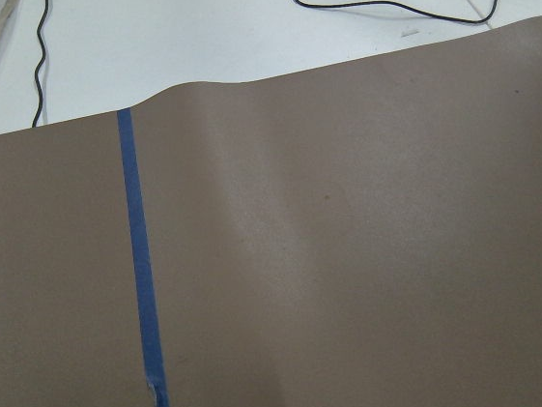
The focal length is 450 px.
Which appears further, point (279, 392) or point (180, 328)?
point (180, 328)

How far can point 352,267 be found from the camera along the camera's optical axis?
26.3 centimetres

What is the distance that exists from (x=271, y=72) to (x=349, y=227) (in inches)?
11.19

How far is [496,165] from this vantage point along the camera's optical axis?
0.976 feet

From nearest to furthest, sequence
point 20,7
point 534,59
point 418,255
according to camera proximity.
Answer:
point 418,255 < point 534,59 < point 20,7

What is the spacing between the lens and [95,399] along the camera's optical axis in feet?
0.749

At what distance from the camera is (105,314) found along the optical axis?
25.3 cm

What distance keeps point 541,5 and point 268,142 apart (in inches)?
17.79

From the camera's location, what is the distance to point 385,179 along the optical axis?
0.969 ft

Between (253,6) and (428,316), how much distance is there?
0.464m

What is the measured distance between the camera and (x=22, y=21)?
0.572 metres

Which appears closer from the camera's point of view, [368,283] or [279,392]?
[279,392]

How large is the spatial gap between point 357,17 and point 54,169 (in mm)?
406

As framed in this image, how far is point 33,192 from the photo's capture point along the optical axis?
300 millimetres

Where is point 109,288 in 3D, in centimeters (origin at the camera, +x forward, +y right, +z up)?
(26.1, -9.4, -5.0)

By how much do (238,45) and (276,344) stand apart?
0.395 m

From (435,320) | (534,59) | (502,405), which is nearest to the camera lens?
(502,405)

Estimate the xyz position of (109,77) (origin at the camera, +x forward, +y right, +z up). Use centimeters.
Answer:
(51.3, -18.3, 14.2)

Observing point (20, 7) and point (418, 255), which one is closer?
point (418, 255)

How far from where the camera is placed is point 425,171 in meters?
0.297

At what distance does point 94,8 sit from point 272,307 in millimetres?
509

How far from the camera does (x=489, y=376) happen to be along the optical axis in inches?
8.94

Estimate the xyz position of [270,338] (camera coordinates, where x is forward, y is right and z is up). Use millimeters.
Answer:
(242, -1, -73)
